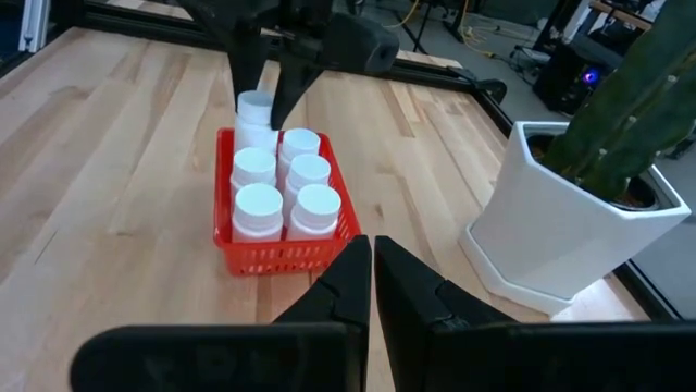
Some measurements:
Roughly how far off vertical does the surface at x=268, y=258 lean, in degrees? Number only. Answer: 11
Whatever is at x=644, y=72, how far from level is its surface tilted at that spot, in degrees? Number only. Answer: 85
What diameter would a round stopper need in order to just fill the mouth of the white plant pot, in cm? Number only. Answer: 12.1
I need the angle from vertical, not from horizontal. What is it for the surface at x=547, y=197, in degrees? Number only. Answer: 8
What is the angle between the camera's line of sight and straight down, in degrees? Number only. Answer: 50
